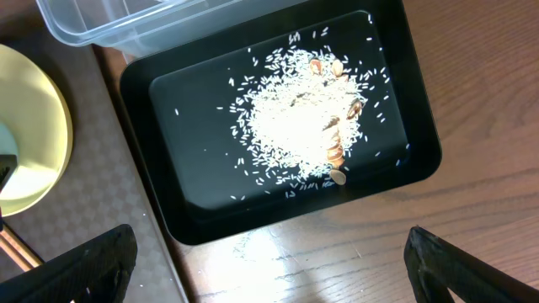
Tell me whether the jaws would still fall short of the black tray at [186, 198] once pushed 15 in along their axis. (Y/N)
N
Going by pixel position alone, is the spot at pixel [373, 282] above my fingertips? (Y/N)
N
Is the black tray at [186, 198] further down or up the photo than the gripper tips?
up
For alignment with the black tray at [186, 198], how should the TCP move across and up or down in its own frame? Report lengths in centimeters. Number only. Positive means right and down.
[-9.1, 10.4]
